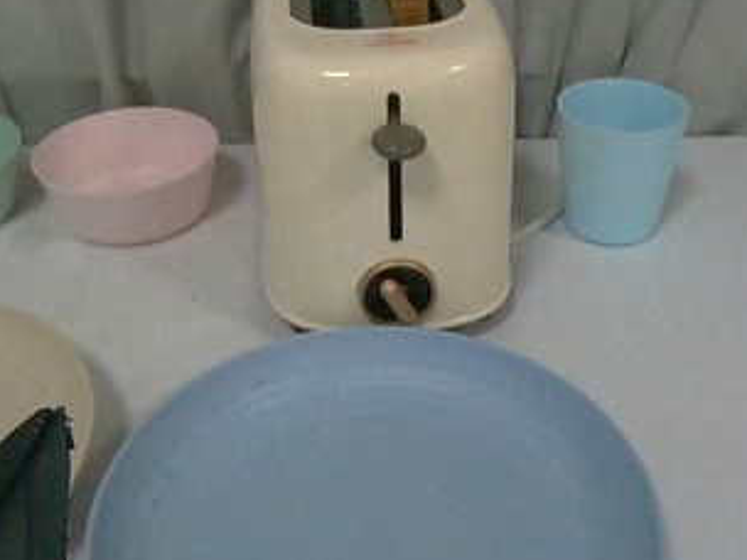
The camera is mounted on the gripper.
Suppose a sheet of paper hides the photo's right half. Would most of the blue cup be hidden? yes
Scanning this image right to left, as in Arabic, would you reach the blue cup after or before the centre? before
